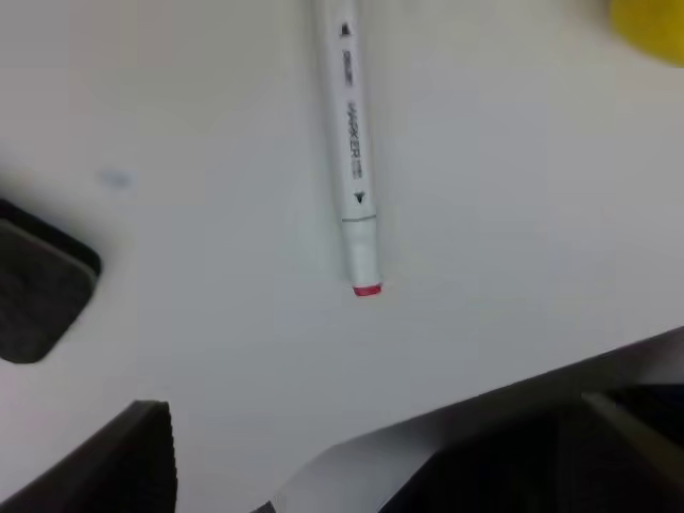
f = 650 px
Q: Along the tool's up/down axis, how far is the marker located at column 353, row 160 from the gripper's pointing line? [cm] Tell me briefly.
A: Nudge it 0.9 cm up.
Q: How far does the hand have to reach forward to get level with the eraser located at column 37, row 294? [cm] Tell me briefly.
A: 12.5 cm or so.
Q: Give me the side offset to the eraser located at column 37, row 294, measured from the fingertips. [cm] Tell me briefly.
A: My estimate is 12.2 cm to the left.
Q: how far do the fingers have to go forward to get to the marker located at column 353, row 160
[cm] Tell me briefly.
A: Close to 15.9 cm.
